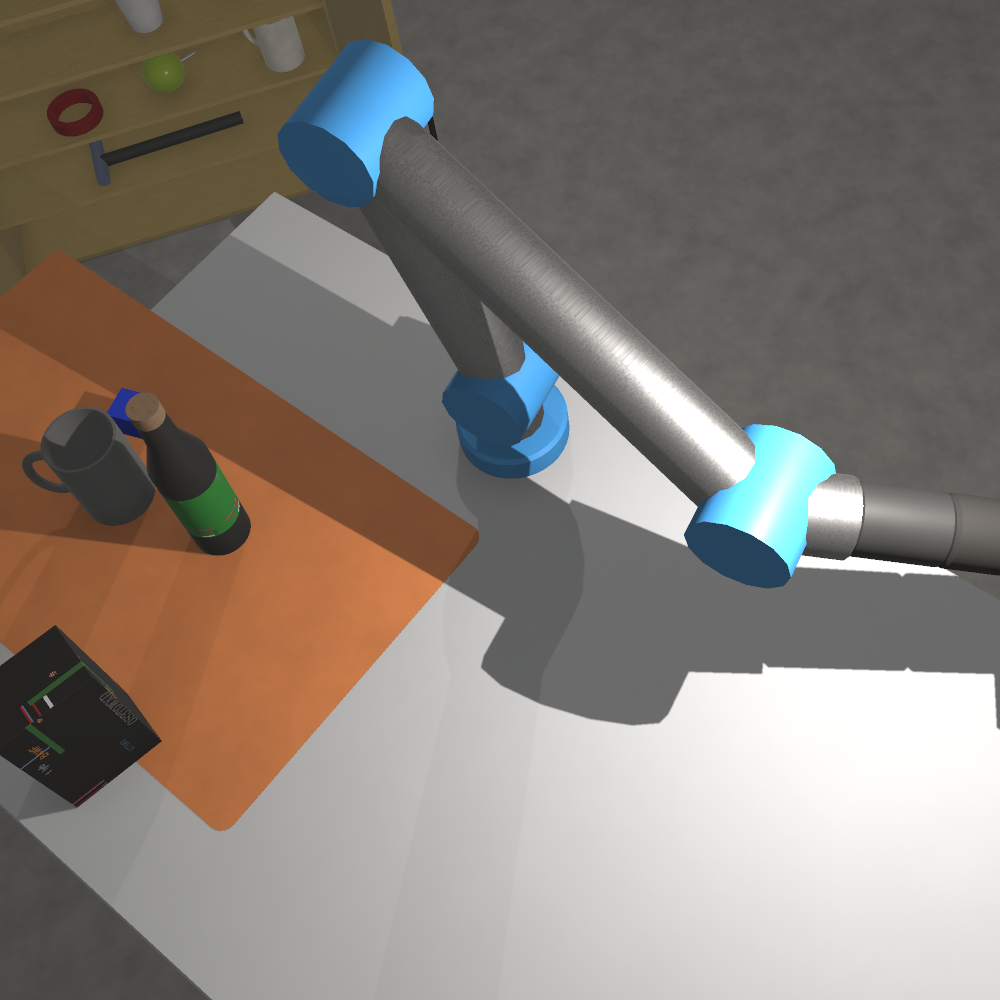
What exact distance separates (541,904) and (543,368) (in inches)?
19.28

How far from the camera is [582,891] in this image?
108.0 centimetres

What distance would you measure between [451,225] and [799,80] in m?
1.911

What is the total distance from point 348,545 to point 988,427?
4.469ft

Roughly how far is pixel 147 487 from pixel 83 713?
0.308 m

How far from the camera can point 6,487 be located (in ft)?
4.438

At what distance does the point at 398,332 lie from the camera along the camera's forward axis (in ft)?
4.580

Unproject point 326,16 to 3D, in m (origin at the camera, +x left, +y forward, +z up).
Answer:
(0.317, 2.297, 0.883)

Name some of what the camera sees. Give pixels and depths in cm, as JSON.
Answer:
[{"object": "mug", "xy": [100, 483], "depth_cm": 124.3}]

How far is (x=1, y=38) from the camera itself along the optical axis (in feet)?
7.577

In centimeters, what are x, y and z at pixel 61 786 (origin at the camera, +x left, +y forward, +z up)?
(39.2, 112.4, -25.6)

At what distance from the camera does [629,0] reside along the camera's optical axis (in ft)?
9.200

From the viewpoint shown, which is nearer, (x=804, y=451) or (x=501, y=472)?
(x=804, y=451)

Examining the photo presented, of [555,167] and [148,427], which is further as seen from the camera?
[555,167]

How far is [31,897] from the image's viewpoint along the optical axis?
6.446 feet

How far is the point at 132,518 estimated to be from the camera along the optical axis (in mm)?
1311

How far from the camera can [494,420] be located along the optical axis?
47.39 inches

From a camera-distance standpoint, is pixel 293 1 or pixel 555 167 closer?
pixel 293 1
